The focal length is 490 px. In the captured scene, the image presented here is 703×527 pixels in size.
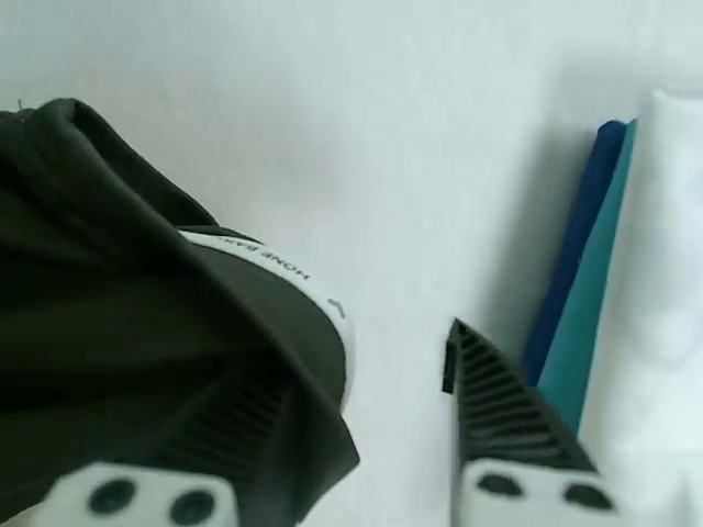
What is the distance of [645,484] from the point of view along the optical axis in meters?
0.13

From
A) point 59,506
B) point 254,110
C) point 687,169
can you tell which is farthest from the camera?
point 254,110

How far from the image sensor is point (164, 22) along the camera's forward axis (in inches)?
6.51

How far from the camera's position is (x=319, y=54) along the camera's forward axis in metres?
0.17

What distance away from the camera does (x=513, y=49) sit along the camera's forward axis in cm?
16.9

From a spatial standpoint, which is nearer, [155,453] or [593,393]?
[155,453]

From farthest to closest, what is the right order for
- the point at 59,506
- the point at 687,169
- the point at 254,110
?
the point at 254,110 > the point at 687,169 > the point at 59,506

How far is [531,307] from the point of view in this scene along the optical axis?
185 millimetres

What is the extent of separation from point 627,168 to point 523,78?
0.155 feet

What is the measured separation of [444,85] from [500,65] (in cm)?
2.0

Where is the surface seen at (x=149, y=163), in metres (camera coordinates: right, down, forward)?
(-0.074, -0.035, 0.173)

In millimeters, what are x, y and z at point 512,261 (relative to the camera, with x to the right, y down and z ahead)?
(55, -1, 182)

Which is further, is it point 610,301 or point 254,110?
point 254,110

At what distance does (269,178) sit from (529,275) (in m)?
0.10

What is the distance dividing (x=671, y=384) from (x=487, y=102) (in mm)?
104

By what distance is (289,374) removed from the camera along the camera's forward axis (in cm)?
11.1

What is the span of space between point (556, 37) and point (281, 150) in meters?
0.10

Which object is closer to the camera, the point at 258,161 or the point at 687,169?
the point at 687,169

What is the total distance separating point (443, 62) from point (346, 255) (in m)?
0.07

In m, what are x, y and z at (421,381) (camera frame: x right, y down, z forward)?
(0.022, 0.045, 0.189)

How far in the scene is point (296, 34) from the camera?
167 mm

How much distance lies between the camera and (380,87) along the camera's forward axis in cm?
17.0

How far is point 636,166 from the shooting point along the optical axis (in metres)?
0.14
